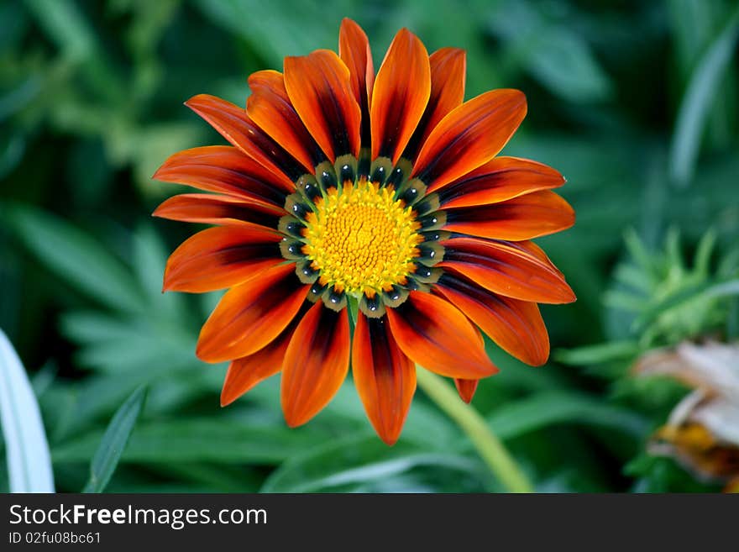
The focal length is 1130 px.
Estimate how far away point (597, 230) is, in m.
0.33
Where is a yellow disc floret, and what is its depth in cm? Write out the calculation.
Position in the image: (362, 239)
Edges: (307, 215), (414, 265)
Span in pixels = sqrt((414 - 307)^2 + (265 - 215)^2) = 118 px
True span: about 2.2 cm
Distance = focal length * true span / span in pixels = 1130 * 2.2 / 118 = 21.1 cm
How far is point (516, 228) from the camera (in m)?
0.20
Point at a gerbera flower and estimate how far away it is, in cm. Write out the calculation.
Position in the image: (366, 228)
Edges: (158, 214), (571, 224)
Span in pixels = sqrt((571 - 158)^2 + (224 - 214)^2) = 413 px
True span: about 7.3 cm
Distance = focal length * true span / span in pixels = 1130 * 7.3 / 413 = 20.0 cm
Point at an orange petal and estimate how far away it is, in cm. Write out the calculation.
Position in the image: (505, 270)
Edges: (442, 243), (574, 297)
Span in pixels = sqrt((574 - 442)^2 + (297 - 243)^2) = 143 px
True span: about 2.5 cm
Distance = focal length * true span / span in pixels = 1130 * 2.5 / 143 = 19.8 cm
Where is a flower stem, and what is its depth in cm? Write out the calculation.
Position in the image: (476, 433)
Edges: (417, 365), (528, 491)
Span in pixels = sqrt((528 - 417)^2 + (491 - 365)^2) = 168 px
True span: about 3.5 cm
Distance = focal length * true span / span in pixels = 1130 * 3.5 / 168 = 23.5 cm
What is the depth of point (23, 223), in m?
0.33
